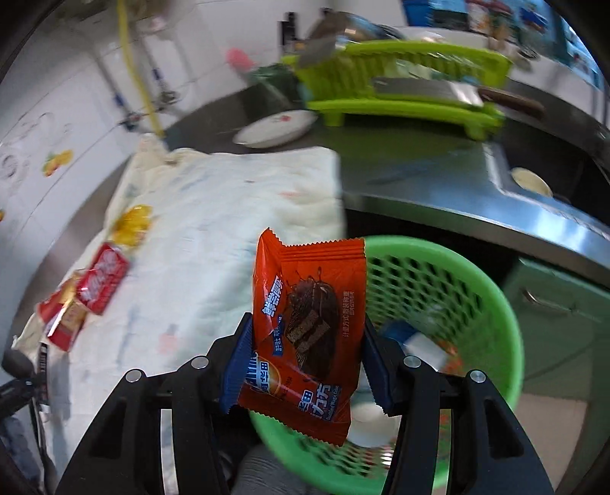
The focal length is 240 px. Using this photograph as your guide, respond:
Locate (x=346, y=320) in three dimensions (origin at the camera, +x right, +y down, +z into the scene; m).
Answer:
(0.019, 0.027, 0.102)

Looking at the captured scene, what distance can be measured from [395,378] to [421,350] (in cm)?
26.4

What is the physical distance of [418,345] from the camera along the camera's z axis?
287 millimetres

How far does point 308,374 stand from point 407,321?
11.55 inches

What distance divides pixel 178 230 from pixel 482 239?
42.7 cm

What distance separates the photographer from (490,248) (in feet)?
0.76

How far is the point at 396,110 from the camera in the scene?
33.5 cm

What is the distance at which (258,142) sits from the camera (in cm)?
42.3

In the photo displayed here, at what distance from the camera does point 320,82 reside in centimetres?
36.4

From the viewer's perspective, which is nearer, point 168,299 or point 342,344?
point 342,344

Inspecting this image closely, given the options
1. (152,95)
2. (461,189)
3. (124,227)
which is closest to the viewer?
(461,189)

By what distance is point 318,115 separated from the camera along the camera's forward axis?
20.07 inches

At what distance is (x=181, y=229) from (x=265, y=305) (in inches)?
11.18

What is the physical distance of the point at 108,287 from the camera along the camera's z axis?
266mm

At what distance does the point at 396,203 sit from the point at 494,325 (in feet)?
0.60

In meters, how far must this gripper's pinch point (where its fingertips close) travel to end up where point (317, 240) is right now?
0.19

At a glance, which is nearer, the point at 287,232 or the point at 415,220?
the point at 415,220

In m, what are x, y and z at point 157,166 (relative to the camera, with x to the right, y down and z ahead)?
(-0.416, -0.264, 0.533)

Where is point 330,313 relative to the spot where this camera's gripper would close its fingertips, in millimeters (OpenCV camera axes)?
(11, -12, -25)

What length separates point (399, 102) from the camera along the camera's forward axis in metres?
0.32

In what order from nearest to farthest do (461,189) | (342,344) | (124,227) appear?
(342,344)
(461,189)
(124,227)

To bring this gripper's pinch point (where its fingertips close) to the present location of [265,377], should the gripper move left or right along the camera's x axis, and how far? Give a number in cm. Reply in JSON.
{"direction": "left", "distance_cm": 2.0}

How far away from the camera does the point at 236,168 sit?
400 millimetres

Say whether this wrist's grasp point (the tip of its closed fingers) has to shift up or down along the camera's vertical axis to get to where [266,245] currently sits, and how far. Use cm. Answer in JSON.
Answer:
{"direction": "up", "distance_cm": 4.4}

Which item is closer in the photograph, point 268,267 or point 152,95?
point 268,267

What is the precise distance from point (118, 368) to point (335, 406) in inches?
10.49

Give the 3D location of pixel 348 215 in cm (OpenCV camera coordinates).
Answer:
(6.0, -6.0, 31.5)
